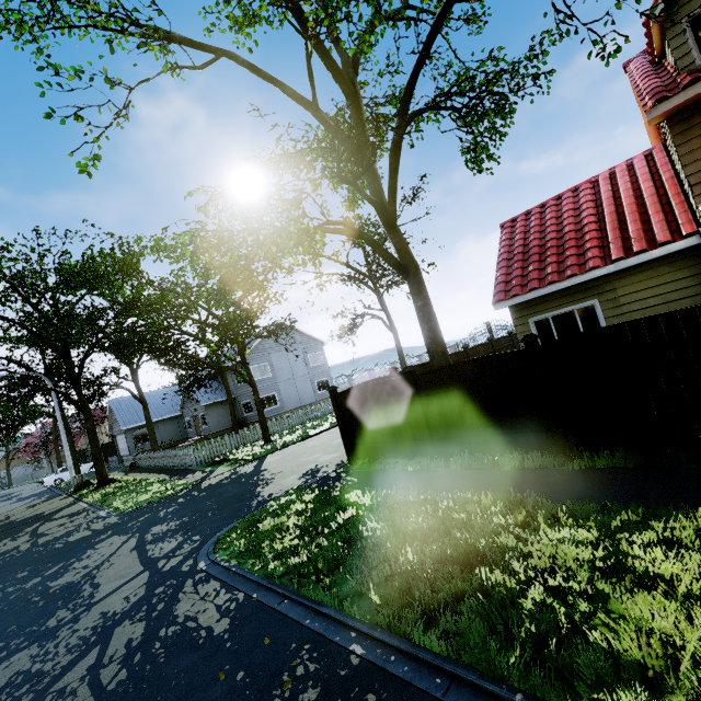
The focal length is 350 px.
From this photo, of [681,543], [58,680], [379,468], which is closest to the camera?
[681,543]

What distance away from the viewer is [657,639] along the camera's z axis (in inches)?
104

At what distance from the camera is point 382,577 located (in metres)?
4.41

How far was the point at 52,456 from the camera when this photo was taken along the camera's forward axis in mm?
65375

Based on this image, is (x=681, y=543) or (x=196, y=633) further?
(x=196, y=633)

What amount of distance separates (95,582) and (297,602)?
531 centimetres

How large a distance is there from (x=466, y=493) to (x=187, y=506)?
29.5ft

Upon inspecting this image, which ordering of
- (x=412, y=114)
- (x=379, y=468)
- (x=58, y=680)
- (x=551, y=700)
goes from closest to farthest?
(x=551, y=700) → (x=58, y=680) → (x=379, y=468) → (x=412, y=114)

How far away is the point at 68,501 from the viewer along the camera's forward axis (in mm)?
20422

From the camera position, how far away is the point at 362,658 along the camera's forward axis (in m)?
3.36

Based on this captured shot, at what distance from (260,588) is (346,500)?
275 cm

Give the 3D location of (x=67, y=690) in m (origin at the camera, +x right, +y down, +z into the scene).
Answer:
(-3.28, 3.95, 4.07)

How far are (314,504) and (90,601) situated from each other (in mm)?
4227

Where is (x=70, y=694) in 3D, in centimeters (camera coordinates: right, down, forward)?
(-318, 391, 398)

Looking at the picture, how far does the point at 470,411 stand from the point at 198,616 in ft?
19.1

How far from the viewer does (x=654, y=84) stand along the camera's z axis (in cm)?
851

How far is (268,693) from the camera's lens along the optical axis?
324 cm

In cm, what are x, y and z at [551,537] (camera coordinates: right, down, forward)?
(233, 216, 406)

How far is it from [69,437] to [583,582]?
3969cm

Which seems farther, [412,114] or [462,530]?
[412,114]

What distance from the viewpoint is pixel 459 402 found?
7.60m

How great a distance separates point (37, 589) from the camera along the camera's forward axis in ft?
24.7

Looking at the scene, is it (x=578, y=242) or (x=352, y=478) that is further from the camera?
(x=578, y=242)
